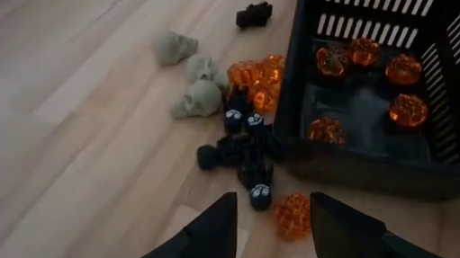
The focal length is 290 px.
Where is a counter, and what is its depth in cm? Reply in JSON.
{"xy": [63, 146], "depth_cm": 17.6}
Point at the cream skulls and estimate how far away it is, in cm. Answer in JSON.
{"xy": [193, 87], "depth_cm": 18.3}
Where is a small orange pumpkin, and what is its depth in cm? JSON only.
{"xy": [293, 216], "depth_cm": 15.3}
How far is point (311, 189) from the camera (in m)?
0.168
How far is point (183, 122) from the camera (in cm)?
19.0
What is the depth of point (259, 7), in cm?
24.5
